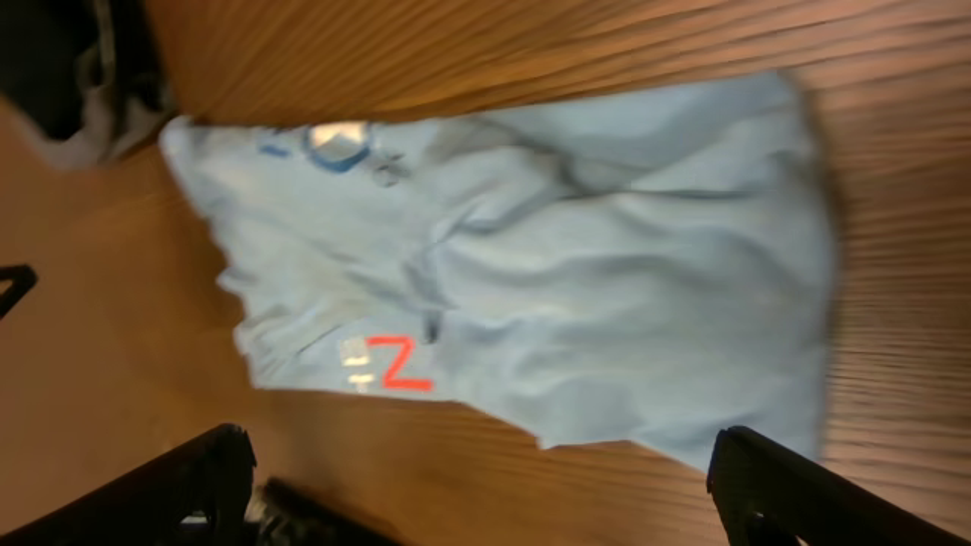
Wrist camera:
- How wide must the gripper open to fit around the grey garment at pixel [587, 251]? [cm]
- 16.4 centimetres
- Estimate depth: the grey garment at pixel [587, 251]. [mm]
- 203 millimetres
